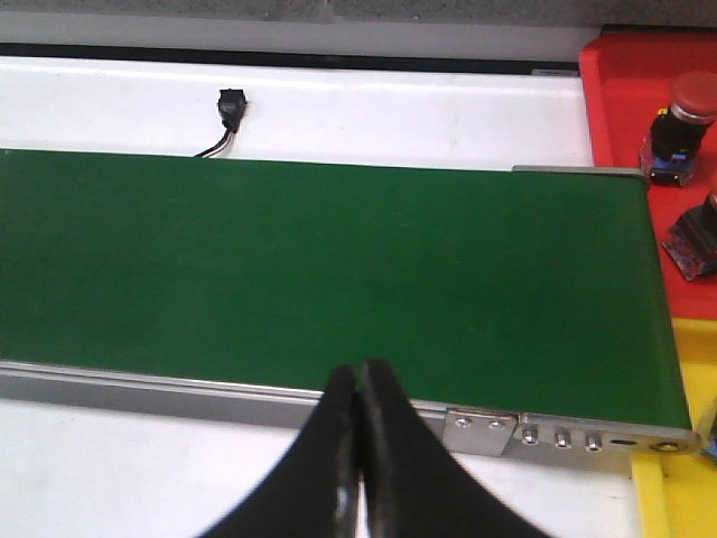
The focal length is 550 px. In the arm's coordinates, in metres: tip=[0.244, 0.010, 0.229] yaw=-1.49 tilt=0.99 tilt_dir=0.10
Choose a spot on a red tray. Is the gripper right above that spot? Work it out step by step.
Red tray: pixel (629, 70)
Where the gripper would land: (381, 536)
Error right in the image ~ 0.216 m
Error up in the image ~ 0.350 m
Image right, in the arm's axes = (cos(yaw), sin(yaw)) = (cos(-1.49), sin(-1.49)) = (0.081, -0.997)
Image up, in the arm's axes = (-sin(yaw), cos(yaw)) = (0.997, 0.081)
Move = error right * image right + error up * image up = 0.216 * (0.081, -0.997) + 0.350 * (0.997, 0.081) = (0.366, -0.187) m
Target = tip + move = (0.244, 0.010) + (0.366, -0.187) = (0.610, -0.177) m
Distance to move = sqrt(0.366**2 + (-0.187)**2) = 0.411 m
Lined up (within 0.02 m)? 0.411 >= 0.02, so no
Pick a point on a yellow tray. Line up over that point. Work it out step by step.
Yellow tray: pixel (676, 487)
Where the gripper would land: (381, 536)
Error right in the image ~ 0.158 m
Error up in the image ~ 0.031 m
Image right, in the arm's axes = (cos(yaw), sin(yaw)) = (cos(-1.49), sin(-1.49)) = (0.081, -0.997)
Image up, in the arm's axes = (-sin(yaw), cos(yaw)) = (0.997, 0.081)
Move = error right * image right + error up * image up = 0.158 * (0.081, -0.997) + 0.031 * (0.997, 0.081) = (0.044, -0.155) m
Target = tip + move = (0.244, 0.010) + (0.044, -0.155) = (0.288, -0.145) m
Distance to move = sqrt(0.044**2 + (-0.155)**2) = 0.161 m
Already lined up (within 0.02 m)? 0.161 >= 0.02, so no
